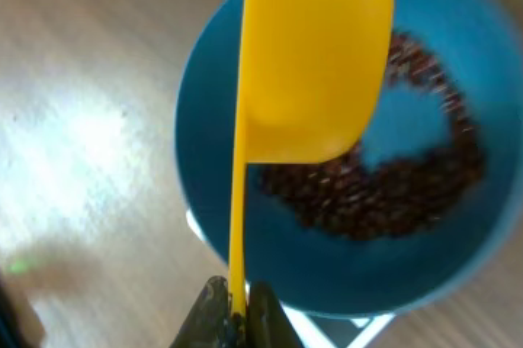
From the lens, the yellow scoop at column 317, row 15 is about 10.9 cm away.
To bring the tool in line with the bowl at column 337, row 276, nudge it right.
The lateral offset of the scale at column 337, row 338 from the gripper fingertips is 5.7 cm to the right.
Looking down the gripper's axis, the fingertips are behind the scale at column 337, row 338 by 13.8 cm.
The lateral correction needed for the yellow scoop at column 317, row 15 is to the right.
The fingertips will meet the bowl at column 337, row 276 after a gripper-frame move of 4.6 cm to the right, 9.3 cm down and 11.1 cm forward.
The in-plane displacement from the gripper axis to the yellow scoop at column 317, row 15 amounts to 1.7 cm to the right and 5.0 cm up.
